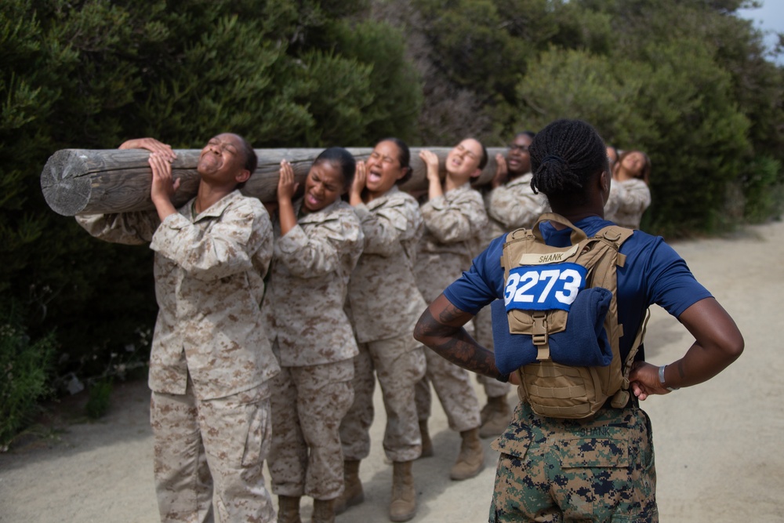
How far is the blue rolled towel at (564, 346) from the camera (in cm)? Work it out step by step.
Edges: (492, 336), (604, 326)
True size ~ 33.4 cm
Size in pixels = sqrt((604 - 492)**2 + (336 - 326)**2) = 112 px
Focal length ~ 790 px
Depth = focal length * true size / size in pixels = 790 * 33.4 / 112 = 235.6 cm
